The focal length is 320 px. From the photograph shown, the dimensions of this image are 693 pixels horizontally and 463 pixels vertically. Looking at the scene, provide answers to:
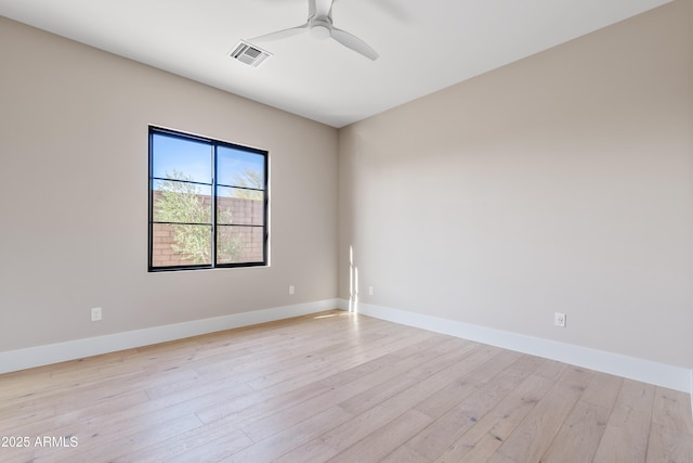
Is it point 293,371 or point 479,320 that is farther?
point 479,320

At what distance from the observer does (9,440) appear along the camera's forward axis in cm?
169

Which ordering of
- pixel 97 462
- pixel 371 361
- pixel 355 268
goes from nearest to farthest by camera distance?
pixel 97 462
pixel 371 361
pixel 355 268

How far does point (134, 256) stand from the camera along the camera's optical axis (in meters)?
3.15

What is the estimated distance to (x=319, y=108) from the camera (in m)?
4.27

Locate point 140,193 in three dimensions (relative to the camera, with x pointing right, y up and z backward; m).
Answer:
(-2.09, 0.38, -3.20)

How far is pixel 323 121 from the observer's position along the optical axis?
4758 millimetres

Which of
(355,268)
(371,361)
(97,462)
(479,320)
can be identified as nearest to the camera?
(97,462)

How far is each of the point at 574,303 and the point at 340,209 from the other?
10.5ft

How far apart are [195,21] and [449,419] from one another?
3.44 meters

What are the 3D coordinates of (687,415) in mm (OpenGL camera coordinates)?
(2113, -1142, -1958)

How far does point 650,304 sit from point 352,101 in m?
3.55

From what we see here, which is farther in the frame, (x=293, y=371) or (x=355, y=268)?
(x=355, y=268)

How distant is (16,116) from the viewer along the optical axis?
2.59 m

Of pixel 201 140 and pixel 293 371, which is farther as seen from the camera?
pixel 201 140

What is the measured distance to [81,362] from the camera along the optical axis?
274 cm

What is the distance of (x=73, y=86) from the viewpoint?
2.83 metres

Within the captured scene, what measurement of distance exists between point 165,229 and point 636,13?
4637 millimetres

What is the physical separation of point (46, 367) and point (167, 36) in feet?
9.79

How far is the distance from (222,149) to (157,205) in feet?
3.32

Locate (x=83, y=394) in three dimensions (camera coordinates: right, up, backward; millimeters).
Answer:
(-1828, -1131, -2197)

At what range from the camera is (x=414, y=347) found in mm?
3184

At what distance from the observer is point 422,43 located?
2.83 m
